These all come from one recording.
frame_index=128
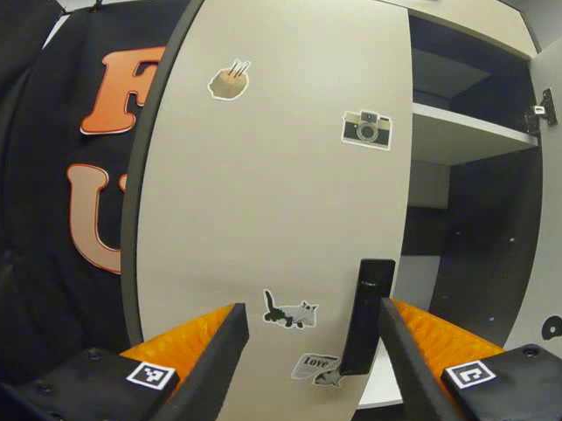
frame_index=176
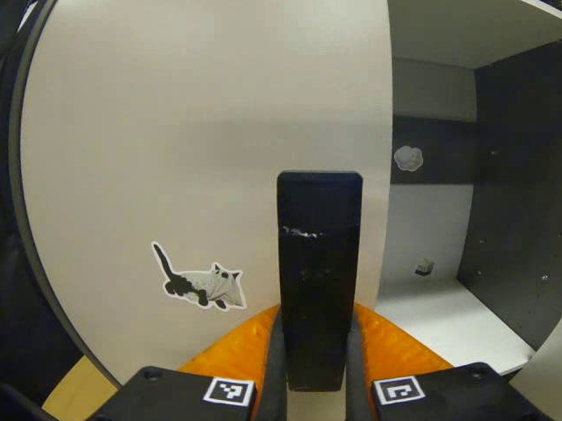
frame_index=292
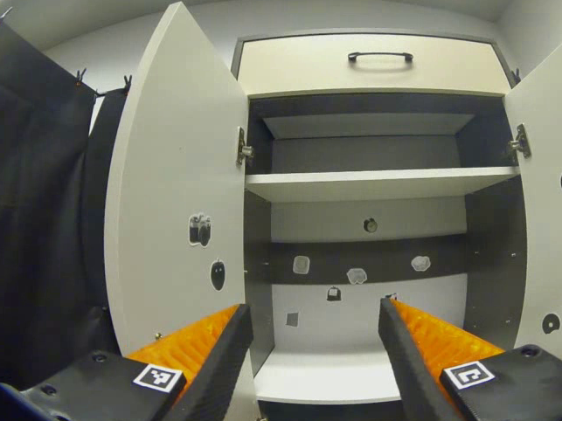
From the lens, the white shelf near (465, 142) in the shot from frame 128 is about 333 millimeters away.
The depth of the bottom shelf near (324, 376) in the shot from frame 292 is 556 millimeters.
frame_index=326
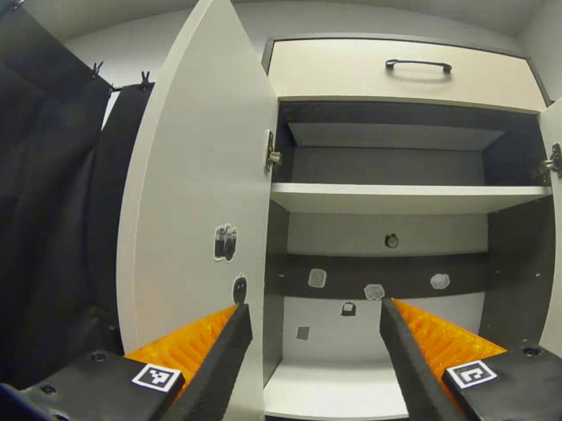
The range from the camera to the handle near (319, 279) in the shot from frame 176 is 104 millimeters.
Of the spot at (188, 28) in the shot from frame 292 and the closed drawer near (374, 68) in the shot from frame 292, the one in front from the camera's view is the spot at (188, 28) in the shot from frame 292.
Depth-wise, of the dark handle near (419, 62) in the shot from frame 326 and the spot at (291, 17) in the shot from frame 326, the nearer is the dark handle near (419, 62) in the shot from frame 326.
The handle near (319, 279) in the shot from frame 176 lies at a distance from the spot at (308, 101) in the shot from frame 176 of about 88 millimeters.
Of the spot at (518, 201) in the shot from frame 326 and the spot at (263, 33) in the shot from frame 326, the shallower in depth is the spot at (518, 201) in the shot from frame 326.
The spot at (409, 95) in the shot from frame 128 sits 242 millimeters from the camera.
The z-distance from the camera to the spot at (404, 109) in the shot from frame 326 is 426 millimeters.
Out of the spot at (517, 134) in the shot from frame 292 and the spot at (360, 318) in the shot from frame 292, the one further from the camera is the spot at (360, 318) in the shot from frame 292.
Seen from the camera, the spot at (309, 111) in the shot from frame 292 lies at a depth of 520 millimeters.
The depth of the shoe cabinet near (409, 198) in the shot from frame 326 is 399 millimeters.
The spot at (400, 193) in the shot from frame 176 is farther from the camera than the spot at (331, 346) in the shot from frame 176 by 286 millimeters.
